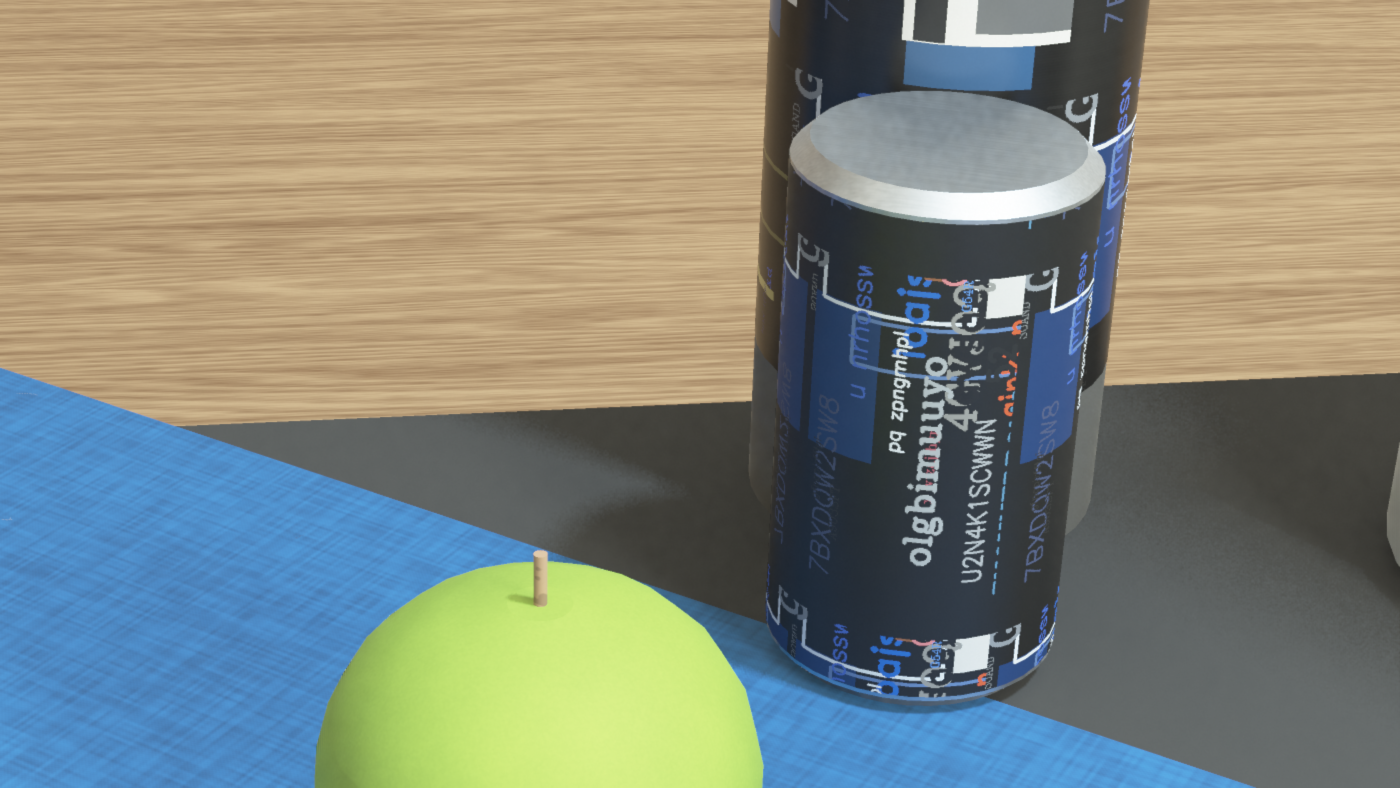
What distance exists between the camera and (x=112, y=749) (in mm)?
537

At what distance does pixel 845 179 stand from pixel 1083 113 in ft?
0.278

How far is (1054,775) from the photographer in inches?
21.23

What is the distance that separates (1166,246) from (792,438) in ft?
7.083

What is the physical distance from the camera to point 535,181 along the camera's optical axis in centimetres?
275.0

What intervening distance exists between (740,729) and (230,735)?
0.457 ft

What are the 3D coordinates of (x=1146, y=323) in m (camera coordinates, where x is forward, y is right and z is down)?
(2.480, 0.435, -0.069)

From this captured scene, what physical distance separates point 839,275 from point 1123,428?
0.190m

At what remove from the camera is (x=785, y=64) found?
587 millimetres

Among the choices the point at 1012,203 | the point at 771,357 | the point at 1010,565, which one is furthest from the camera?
the point at 771,357

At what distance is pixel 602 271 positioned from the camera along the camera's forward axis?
2.547 m

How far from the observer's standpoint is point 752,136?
288.9 cm

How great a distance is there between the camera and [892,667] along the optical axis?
0.552 meters

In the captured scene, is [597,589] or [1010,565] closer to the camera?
[597,589]

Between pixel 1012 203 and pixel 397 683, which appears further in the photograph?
pixel 1012 203

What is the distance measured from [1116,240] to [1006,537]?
0.100 m

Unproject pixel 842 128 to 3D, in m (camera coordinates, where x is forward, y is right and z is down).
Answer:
(0.535, 0.030, -0.056)

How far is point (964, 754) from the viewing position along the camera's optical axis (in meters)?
0.545

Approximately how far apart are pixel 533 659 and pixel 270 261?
2.149m

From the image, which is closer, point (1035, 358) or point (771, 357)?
point (1035, 358)

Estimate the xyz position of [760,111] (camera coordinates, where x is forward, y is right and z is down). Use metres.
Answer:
(2.960, 0.070, -0.328)

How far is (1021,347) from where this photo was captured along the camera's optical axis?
1.706 ft

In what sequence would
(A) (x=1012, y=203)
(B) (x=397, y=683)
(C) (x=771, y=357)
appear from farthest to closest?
(C) (x=771, y=357)
(A) (x=1012, y=203)
(B) (x=397, y=683)
